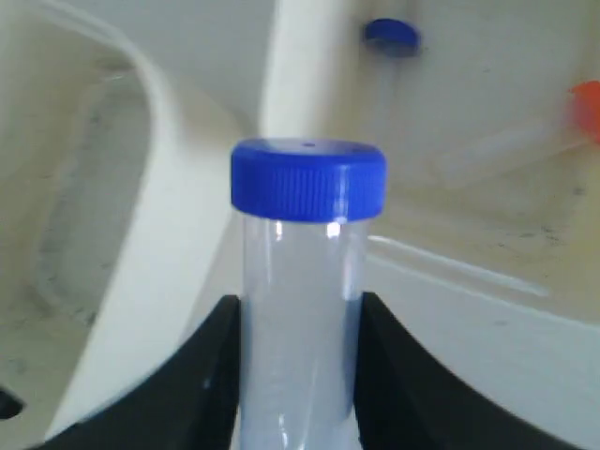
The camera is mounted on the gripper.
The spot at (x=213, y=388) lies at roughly 2.9 inches from the camera.
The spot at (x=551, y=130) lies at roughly 11.5 inches from the camera.
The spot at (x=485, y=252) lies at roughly 11.9 inches from the camera.
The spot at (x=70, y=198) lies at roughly 15.3 inches from the camera.
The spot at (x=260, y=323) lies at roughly 3.6 inches from the camera.
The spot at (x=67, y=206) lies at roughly 15.3 inches from the camera.
